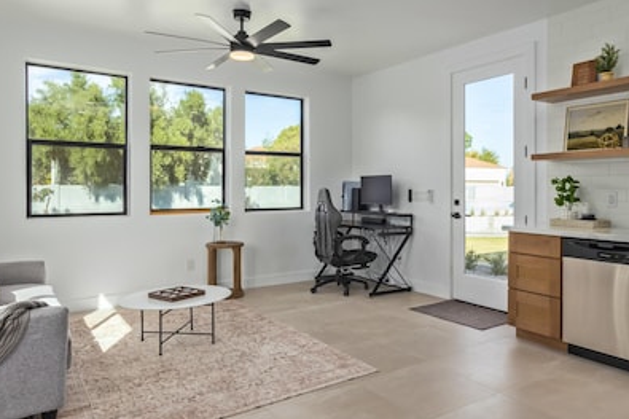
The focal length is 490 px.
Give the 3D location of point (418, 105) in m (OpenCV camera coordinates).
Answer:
(1.21, -1.21, 5.56)

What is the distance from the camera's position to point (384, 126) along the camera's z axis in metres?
6.10

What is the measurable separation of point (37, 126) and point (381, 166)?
3.70 m

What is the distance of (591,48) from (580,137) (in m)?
0.74

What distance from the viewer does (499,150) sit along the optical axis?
459cm

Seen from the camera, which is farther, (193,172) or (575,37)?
(193,172)

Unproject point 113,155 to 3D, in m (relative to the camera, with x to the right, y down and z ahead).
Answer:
(-2.03, -0.57, 5.25)

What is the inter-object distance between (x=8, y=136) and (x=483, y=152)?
4.46 meters

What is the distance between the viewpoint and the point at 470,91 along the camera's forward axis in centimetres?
490

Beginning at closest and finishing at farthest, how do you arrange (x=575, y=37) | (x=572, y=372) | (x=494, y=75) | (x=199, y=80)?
(x=572, y=372) → (x=575, y=37) → (x=494, y=75) → (x=199, y=80)

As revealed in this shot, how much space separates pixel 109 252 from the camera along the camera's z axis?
520 cm

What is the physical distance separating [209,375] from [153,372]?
38 centimetres

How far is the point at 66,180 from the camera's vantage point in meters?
5.07

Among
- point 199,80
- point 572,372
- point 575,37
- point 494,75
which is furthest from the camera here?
point 199,80

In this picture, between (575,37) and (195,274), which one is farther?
(195,274)

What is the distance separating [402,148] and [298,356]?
10.2ft

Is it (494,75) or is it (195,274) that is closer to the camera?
(494,75)

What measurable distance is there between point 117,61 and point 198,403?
12.2ft

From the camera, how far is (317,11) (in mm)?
4146

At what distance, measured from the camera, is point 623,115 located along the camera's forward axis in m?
3.50

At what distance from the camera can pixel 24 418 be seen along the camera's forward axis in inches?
109

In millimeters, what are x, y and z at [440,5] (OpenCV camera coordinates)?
(1046, -1688, 3905)

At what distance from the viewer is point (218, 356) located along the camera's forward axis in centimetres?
362
